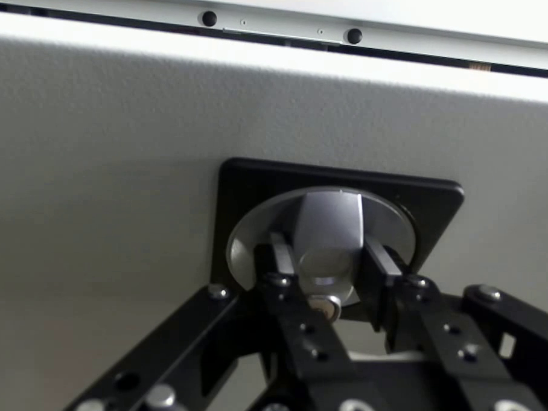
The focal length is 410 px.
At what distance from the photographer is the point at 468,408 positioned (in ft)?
0.249

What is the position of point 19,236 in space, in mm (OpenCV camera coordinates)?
(-108, 13, 167)

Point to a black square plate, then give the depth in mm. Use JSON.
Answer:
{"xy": [253, 178], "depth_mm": 156}

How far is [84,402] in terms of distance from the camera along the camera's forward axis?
78 millimetres

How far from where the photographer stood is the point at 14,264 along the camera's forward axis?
17.4 cm

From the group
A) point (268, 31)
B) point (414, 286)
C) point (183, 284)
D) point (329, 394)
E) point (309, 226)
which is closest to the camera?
point (329, 394)

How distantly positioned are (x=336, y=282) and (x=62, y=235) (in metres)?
0.116

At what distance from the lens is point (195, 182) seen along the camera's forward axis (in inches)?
6.37

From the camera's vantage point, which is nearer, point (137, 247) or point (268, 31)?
point (137, 247)

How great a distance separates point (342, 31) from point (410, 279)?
37.9 cm

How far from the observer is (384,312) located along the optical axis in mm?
137

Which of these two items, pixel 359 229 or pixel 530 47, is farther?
pixel 530 47

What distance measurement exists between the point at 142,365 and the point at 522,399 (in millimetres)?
74

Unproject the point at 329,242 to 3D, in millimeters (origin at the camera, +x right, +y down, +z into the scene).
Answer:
(21, 14, 158)

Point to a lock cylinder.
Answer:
(323, 306)

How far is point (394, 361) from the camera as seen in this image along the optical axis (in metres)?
0.095

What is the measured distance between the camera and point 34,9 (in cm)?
40.1

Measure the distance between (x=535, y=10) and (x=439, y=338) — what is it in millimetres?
498

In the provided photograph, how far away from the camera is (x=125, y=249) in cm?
17.5
